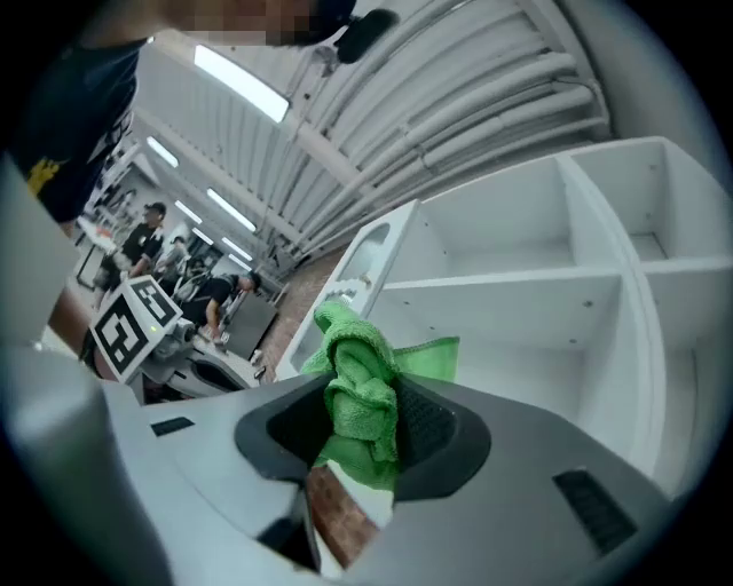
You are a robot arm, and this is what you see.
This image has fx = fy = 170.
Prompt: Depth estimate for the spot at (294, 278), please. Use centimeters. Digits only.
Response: 319.5

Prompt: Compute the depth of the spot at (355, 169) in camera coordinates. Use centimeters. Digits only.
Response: 147.3

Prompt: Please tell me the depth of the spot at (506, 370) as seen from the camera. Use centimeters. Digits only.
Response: 30.4

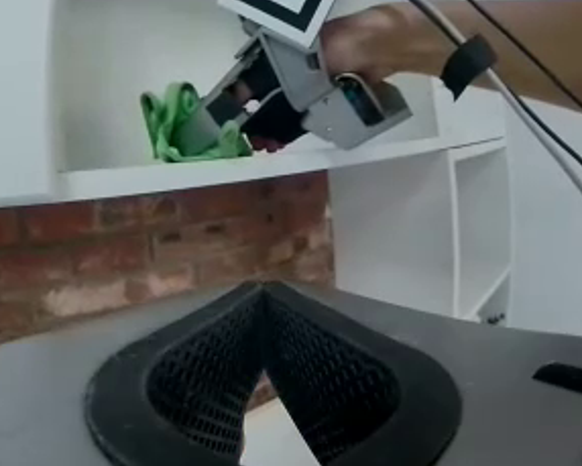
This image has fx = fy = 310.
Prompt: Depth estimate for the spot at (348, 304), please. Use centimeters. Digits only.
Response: 10.6

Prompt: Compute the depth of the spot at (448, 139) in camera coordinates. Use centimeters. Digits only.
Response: 36.8

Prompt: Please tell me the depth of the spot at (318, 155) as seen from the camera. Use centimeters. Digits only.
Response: 23.1

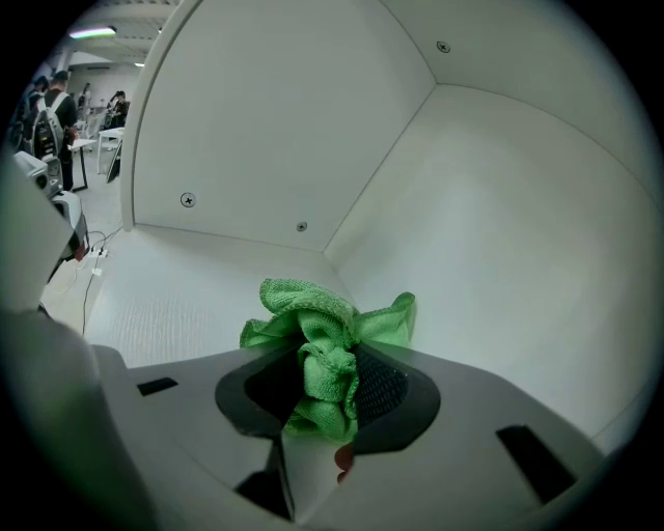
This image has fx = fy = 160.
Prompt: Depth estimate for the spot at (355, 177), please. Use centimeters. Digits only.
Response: 18.3

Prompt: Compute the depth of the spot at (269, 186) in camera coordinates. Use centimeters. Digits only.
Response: 14.8

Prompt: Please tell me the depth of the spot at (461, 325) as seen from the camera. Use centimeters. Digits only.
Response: 12.4

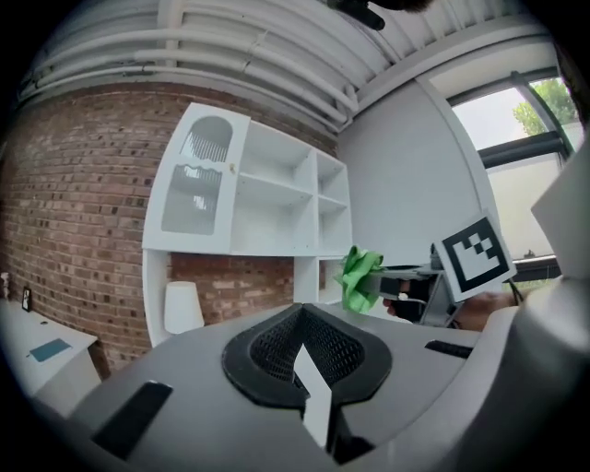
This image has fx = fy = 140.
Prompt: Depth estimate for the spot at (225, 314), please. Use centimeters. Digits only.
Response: 69.1

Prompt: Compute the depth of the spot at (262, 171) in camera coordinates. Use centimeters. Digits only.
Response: 82.0

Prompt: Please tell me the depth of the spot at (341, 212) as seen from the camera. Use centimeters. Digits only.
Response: 93.0

